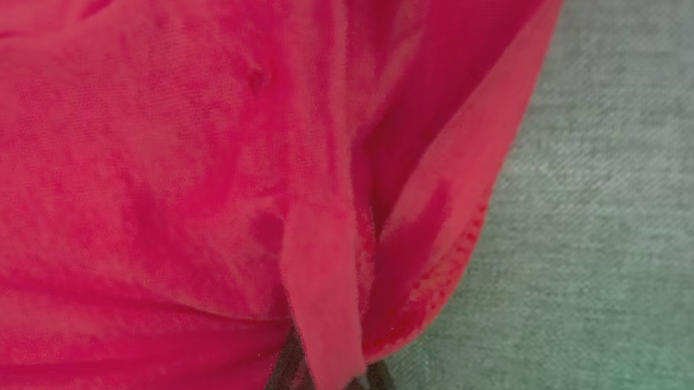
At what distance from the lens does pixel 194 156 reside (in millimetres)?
90

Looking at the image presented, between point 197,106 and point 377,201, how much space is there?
38mm

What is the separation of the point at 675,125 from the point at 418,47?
0.142 feet

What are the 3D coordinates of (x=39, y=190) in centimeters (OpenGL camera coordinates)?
(-6.2, 0.1, -9.3)

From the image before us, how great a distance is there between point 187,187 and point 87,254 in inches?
0.98

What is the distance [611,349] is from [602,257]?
0.051 ft

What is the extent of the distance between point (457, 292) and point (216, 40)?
0.062 meters

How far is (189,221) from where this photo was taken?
8.9 cm

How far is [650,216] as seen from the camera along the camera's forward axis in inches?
3.12

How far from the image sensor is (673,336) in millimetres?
78

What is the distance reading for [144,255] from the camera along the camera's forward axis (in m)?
0.090

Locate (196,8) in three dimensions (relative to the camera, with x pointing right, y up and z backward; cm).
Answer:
(-2.7, 3.4, -8.8)

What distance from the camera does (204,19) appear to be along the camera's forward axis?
0.088 m

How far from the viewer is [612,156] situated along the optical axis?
0.264 feet

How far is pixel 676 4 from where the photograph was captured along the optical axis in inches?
3.17

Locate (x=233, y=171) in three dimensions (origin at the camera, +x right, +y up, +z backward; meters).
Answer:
(-0.021, 0.004, -0.088)

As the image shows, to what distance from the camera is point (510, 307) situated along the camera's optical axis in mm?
81

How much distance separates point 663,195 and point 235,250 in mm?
73
